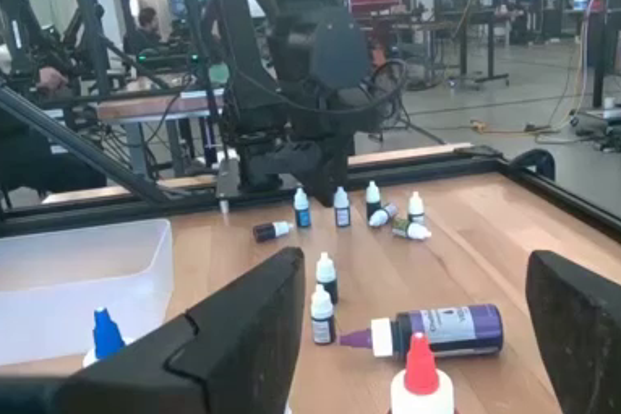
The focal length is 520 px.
Q1. Left or right: which way must the jaws travel to line up with the tiny white bottle near (x=321, y=312)?
A1. In the photo, the tiny white bottle near (x=321, y=312) is found to the left of the gripper.

Q2. how much do we translate the arm in the plane perpendicular to the gripper's axis to target the purple bottle near (x=461, y=330)
A2. The horizontal and vertical correction to target the purple bottle near (x=461, y=330) is 2.3 inches to the right and 6.8 inches down.

Q3. how far in front of the tool tip is the tiny white bottle near (x=321, y=312), along the approach
A3. The along-axis distance from the fingertips to the tiny white bottle near (x=321, y=312) works out to 10.1 inches.

Q4. What's the approach-axis offset to the purple bottle near (x=461, y=330) from the fingertips?
A4. In the pointing direction, the distance still to close between the jaws and the purple bottle near (x=461, y=330) is 8.8 inches.

